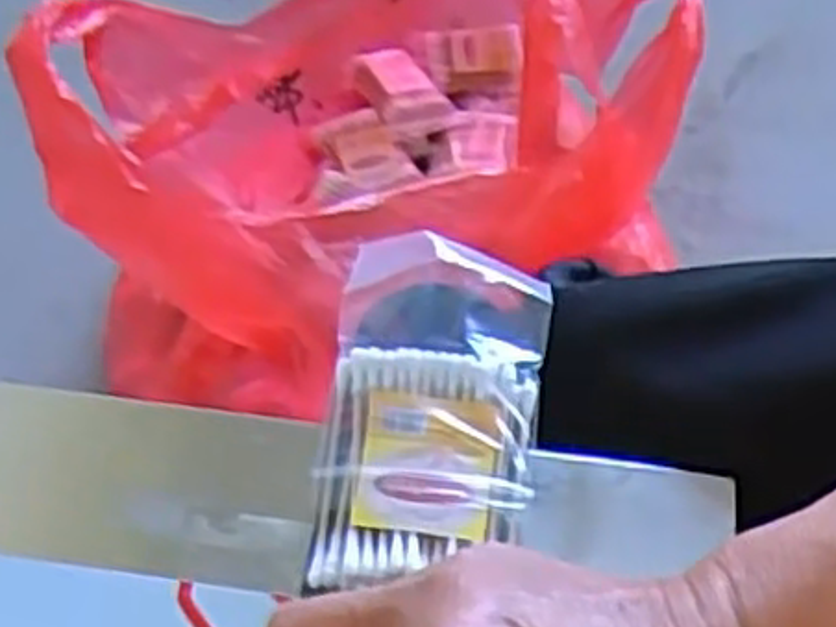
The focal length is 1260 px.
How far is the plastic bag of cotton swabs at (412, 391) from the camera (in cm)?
39.0
